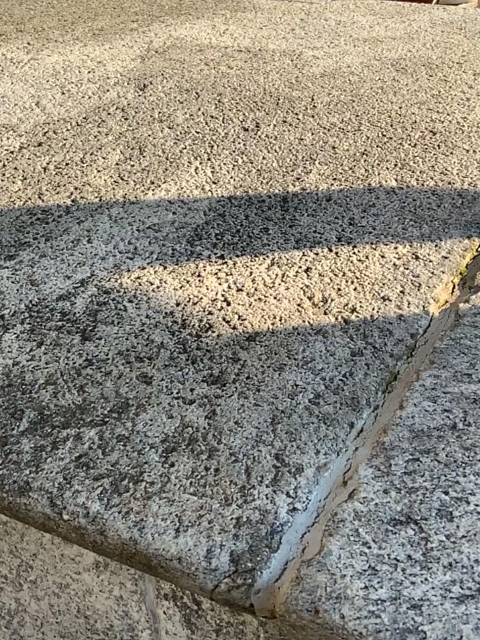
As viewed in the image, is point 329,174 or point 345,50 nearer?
point 329,174

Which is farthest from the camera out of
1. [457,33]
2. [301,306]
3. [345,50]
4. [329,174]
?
[457,33]

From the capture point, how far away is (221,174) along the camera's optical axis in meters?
0.91

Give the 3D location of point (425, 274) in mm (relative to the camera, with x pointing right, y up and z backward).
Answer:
(157, 38, -714)

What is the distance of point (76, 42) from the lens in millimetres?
1417

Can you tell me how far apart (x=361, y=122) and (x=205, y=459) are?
23.5 inches

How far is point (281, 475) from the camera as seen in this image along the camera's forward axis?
0.53 meters

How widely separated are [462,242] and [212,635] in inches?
15.8

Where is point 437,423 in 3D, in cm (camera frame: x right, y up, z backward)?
(13, -7, -56)

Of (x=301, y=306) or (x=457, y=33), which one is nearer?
(x=301, y=306)

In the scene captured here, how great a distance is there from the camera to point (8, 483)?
542mm

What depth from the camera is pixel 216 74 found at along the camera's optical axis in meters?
1.22

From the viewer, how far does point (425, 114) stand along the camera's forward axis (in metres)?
1.03

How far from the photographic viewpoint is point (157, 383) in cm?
61

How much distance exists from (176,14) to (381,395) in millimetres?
1211

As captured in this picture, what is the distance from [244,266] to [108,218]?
0.56ft

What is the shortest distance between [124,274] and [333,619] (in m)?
0.38

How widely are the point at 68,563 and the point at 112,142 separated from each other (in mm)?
484

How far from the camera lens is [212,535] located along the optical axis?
0.49 m

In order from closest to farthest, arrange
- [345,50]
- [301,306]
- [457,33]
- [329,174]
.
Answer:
[301,306], [329,174], [345,50], [457,33]

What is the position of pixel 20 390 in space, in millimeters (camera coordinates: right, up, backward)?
(-156, -50, -615)

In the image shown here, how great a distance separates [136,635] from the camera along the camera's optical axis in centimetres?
78
